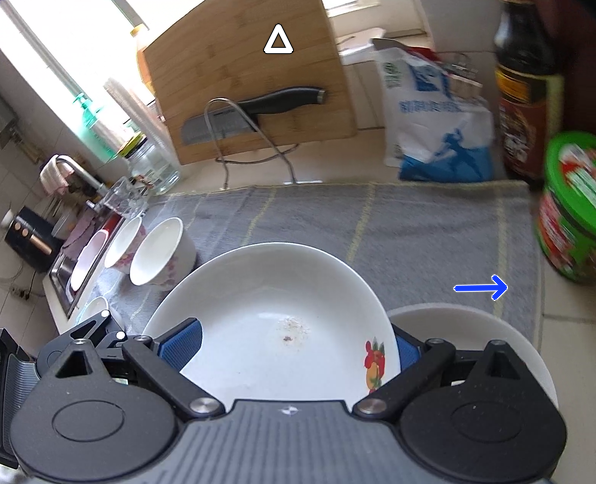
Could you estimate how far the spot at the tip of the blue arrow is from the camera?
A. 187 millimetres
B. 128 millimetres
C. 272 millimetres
A
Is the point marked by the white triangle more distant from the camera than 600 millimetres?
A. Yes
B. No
B
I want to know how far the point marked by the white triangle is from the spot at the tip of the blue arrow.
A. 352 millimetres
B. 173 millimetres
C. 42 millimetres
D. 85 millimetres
A
